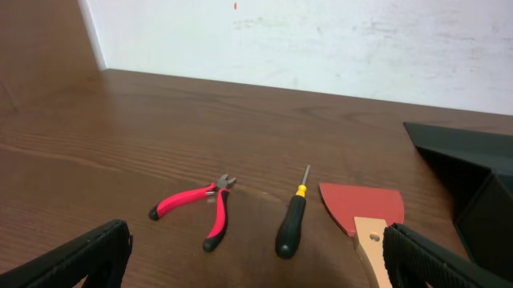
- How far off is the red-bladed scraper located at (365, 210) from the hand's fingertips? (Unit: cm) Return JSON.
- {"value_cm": 23.7}
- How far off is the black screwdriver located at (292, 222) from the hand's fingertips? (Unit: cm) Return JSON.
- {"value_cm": 19.1}
